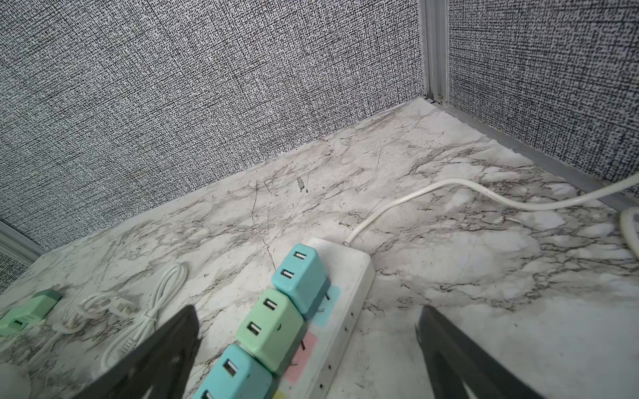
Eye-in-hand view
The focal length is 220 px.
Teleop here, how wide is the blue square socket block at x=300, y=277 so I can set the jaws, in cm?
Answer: A gripper closing on the blue square socket block at x=300, y=277 needs an opening of about 4.9 centimetres.
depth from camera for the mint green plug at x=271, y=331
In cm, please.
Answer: In this image, the depth of the mint green plug at x=271, y=331 is roughly 15.7 centimetres.
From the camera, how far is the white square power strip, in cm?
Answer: The range from the camera to the white square power strip is 16.7 centimetres.
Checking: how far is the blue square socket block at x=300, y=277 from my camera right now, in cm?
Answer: The blue square socket block at x=300, y=277 lies at roughly 17.8 centimetres from the camera.
